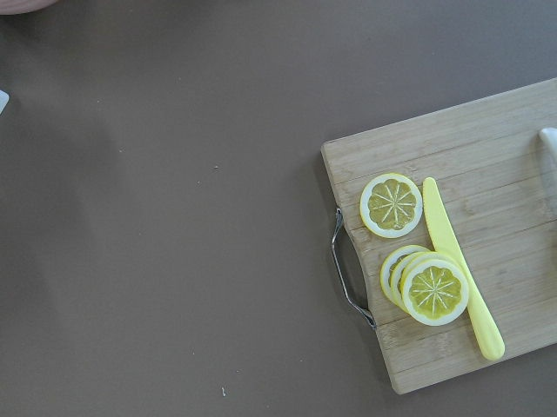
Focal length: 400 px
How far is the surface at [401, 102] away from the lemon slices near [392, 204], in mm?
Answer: Around 106 millimetres.
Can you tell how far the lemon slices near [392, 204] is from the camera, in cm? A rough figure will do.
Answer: Around 37 centimetres.
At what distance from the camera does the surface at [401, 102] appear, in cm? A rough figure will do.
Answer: Around 40 centimetres.
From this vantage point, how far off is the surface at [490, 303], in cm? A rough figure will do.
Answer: Around 37 centimetres.
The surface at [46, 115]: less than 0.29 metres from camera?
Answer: No.
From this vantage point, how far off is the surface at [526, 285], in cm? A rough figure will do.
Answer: Around 38 centimetres.
